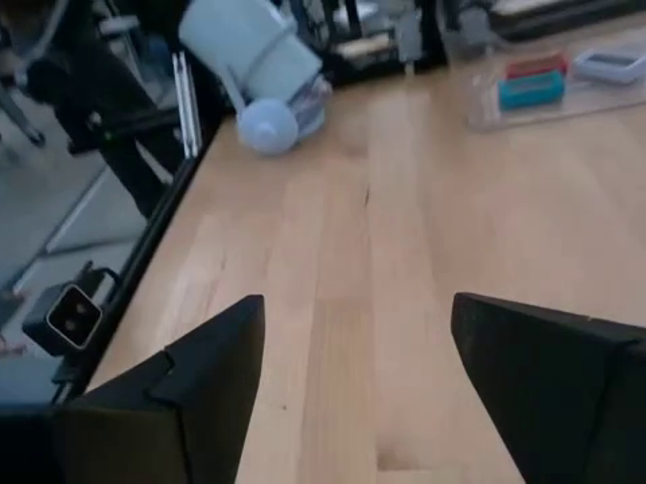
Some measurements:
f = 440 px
At what distance from the camera does point column 466, row 351 appear (centimetres)?
9.9
Which has more distance from the camera: point column 353, row 187 or point column 304, row 412?
point column 353, row 187
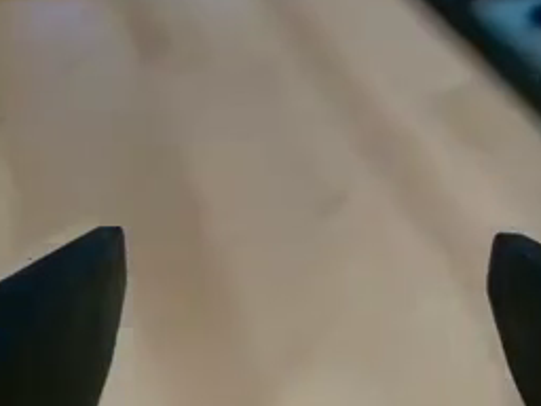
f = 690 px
At what distance from the camera does point column 427, row 345 appear (centimetres)?
30.1
Which has more distance from the camera: point column 197, row 102 or point column 404, row 337?
point column 197, row 102
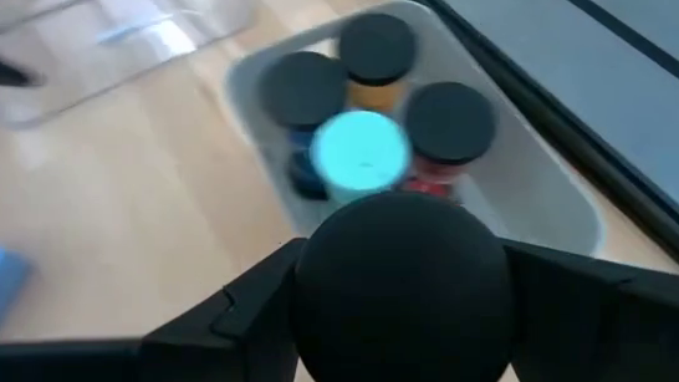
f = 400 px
At what distance from the camera does point column 592, row 218 appear (centimetres)?
18.9
Which has more distance from the camera: point column 91, row 142 or point column 461, row 334?
point column 91, row 142
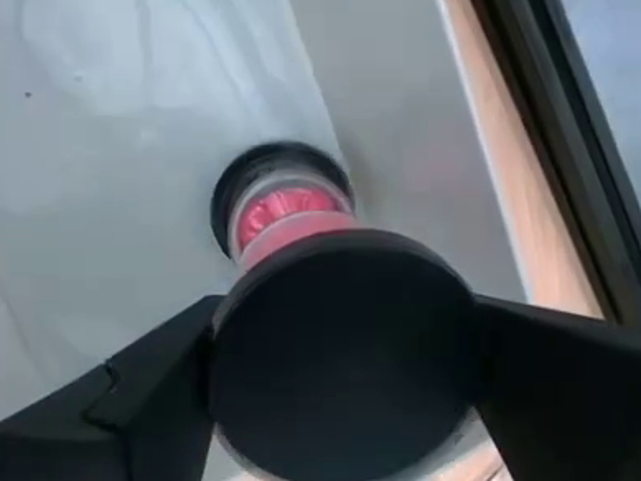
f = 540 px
At what distance from the camera does point column 299, row 50 appear (centimetres)?
18.7
Which has more distance from the camera: point column 396, row 381 or point column 625, row 392?
point column 396, row 381
